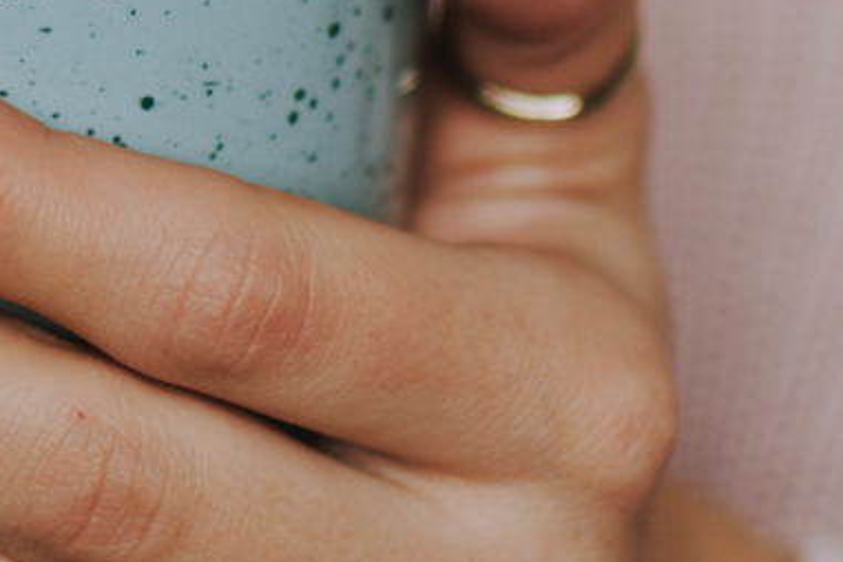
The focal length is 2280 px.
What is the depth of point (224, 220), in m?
0.197
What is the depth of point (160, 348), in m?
0.201
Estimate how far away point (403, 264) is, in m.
0.208
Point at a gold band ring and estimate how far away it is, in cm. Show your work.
Position in the image: (554, 102)
Edges: (474, 102), (638, 67)
Span in the image = sqrt((638 - 474)^2 + (102 - 67)^2) = 168 px
True span ≈ 1.9 cm
Depth = focal length * true span / span in the image = 2280 * 1.9 / 168 = 25.8 cm
